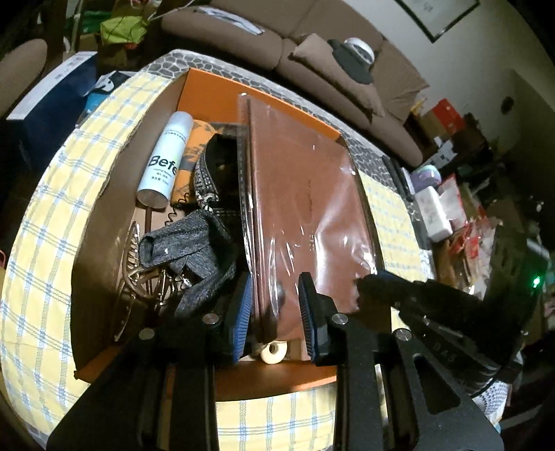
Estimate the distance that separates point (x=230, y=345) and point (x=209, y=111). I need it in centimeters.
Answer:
roughly 27.3 cm
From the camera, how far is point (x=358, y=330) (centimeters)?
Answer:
roughly 6.9 cm
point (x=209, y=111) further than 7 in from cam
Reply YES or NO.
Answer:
YES
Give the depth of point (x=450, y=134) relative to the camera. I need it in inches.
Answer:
roughly 57.7 in
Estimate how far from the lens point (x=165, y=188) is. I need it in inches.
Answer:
roughly 6.8 in
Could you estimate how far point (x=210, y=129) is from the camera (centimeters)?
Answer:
roughly 25.0 cm
